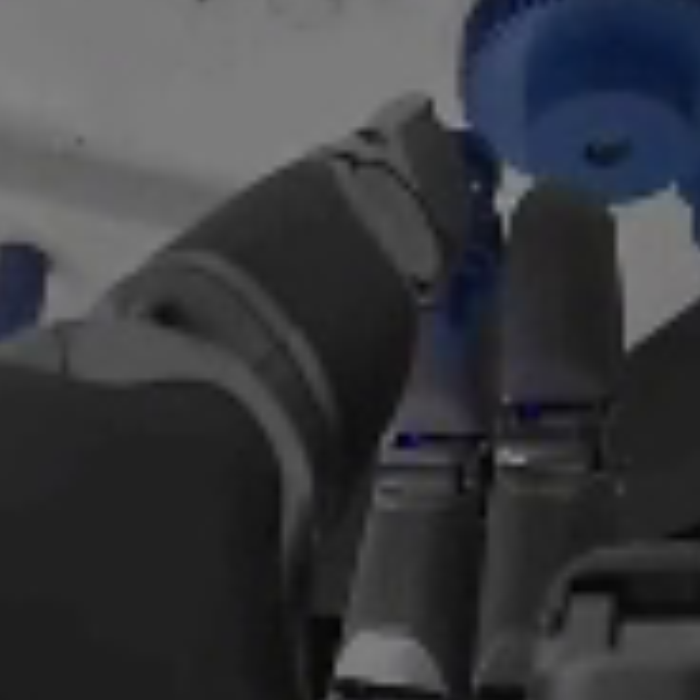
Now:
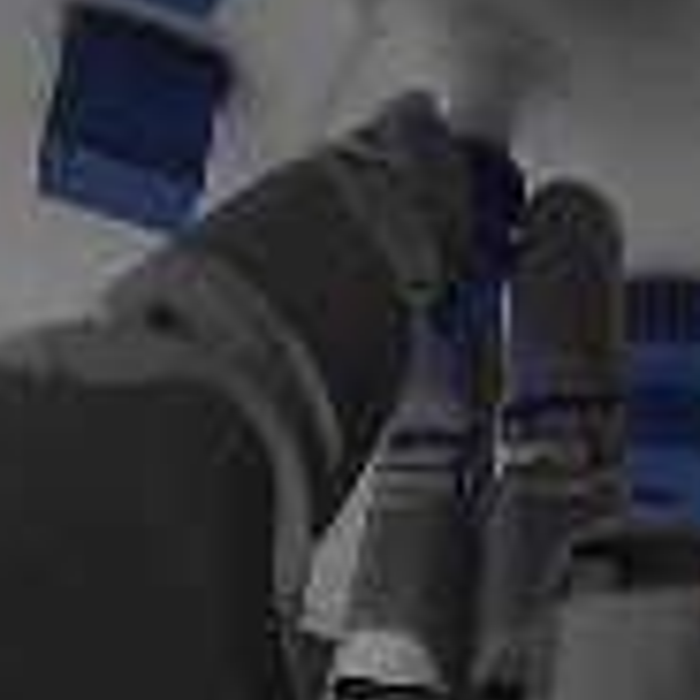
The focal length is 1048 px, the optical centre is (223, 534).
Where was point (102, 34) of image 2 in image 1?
out of view
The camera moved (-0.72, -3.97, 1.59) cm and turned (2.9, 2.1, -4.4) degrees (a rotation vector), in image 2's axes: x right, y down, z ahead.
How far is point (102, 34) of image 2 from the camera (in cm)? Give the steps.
Same point in image 1: out of view, so can't triangulate
Depth ≈ 13.0 cm
